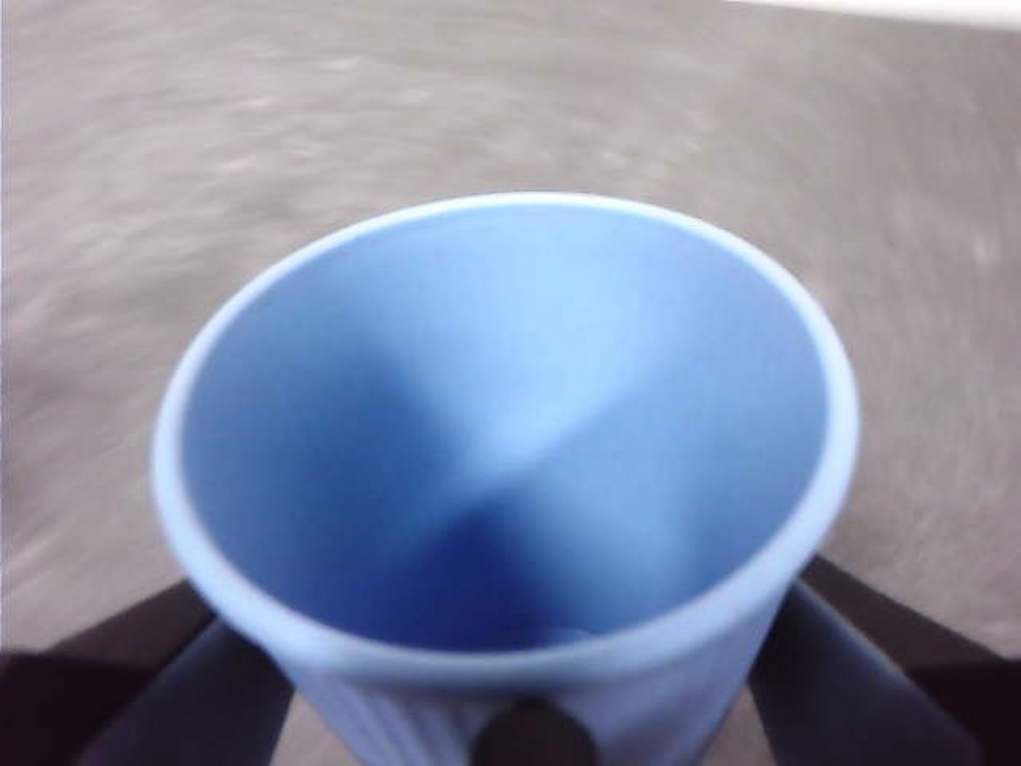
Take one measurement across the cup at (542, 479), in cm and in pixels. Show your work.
Actual size ~ 7.0 cm
Endpoints: (153, 479), (849, 479)
Size in pixels = 849 - 153 = 696 px
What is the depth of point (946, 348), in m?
0.28
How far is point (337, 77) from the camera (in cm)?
49.0
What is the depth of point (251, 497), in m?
0.09
